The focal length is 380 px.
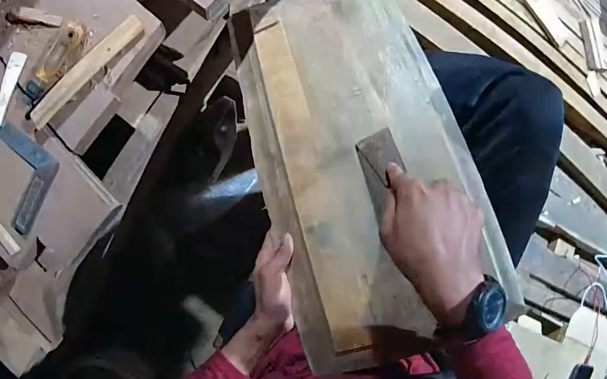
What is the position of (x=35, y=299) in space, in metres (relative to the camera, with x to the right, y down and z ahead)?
(-0.492, 0.227, 0.554)

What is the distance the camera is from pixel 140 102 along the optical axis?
0.67 metres

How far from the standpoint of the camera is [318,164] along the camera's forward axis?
1.630ft

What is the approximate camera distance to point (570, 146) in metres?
1.43

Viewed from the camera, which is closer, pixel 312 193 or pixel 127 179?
pixel 312 193

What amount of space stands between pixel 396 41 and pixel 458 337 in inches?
15.93

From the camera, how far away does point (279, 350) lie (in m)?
0.46

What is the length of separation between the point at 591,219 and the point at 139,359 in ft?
6.35

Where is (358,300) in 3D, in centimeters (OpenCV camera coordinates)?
(6.4, 13.4, 43.7)

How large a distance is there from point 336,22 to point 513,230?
15.81 inches

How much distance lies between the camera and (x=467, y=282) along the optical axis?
0.29 meters

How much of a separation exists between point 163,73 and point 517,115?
1.896 ft

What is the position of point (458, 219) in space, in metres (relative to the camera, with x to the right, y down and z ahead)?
(0.132, 0.029, 0.307)

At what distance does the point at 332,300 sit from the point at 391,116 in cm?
24.5

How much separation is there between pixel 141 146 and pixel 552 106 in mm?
692

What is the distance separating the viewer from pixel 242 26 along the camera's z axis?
607 millimetres

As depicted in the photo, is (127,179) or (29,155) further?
(127,179)

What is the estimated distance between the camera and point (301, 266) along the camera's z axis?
18.96 inches

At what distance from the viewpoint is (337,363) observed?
44.5 cm

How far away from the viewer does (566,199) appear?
1.43 m
